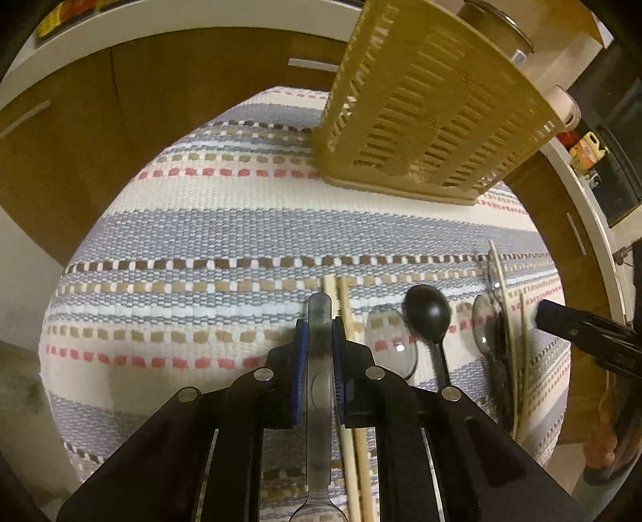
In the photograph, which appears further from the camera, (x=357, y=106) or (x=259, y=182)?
(x=259, y=182)

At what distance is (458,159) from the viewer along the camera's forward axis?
156 mm

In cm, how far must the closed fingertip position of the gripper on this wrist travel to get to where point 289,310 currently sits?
2.1

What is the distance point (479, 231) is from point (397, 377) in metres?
0.21

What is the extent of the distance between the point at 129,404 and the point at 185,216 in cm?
12.1

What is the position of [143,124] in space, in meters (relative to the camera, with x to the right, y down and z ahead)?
(-0.254, -0.202, 0.242)

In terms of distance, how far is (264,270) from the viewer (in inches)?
5.56

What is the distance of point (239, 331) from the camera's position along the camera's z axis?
0.12m

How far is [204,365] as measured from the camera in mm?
113

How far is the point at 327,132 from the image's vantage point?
0.16m

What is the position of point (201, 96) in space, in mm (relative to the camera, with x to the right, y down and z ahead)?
(-156, -222, 240)

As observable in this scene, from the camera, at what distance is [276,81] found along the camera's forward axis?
250mm

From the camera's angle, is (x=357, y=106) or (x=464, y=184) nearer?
(x=357, y=106)

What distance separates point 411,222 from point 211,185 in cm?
15.4

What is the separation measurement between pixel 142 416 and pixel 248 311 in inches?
3.60

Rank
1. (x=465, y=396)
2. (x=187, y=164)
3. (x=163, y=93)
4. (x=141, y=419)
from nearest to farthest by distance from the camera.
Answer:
1. (x=465, y=396)
2. (x=141, y=419)
3. (x=187, y=164)
4. (x=163, y=93)

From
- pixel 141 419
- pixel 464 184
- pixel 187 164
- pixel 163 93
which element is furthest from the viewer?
pixel 163 93

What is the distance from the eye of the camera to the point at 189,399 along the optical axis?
6.6 cm

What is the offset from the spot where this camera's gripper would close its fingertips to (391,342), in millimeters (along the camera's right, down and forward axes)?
(45, 14, 16)

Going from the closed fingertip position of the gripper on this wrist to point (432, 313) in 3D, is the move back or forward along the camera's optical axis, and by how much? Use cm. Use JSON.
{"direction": "forward", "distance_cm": 2.4}

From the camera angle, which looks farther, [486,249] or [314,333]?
[486,249]

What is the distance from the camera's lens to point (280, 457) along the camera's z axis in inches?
4.10

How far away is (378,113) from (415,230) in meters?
0.10

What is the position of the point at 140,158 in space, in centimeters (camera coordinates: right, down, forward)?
(-29.2, -17.5, 29.2)

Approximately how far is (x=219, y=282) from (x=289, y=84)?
10.87 inches

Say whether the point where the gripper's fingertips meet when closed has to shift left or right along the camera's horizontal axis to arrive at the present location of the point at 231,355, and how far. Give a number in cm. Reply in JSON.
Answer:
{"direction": "left", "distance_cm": 4.7}

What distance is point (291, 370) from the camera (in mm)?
87
